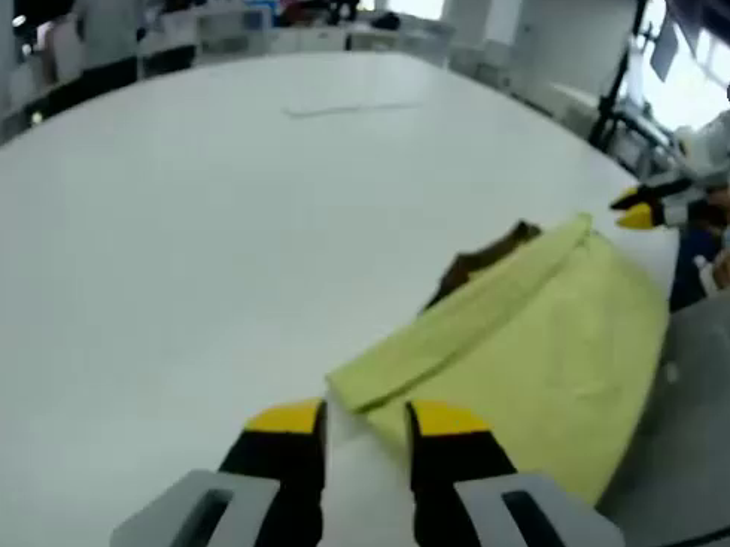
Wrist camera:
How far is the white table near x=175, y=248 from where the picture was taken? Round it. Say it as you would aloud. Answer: Nine inches.
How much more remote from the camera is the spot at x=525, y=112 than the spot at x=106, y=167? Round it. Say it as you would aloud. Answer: Sixteen inches.
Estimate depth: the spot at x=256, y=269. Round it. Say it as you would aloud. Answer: Nine inches.
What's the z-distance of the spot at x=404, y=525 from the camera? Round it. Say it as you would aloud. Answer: Five inches.
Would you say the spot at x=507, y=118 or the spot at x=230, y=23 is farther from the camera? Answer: The spot at x=230, y=23.
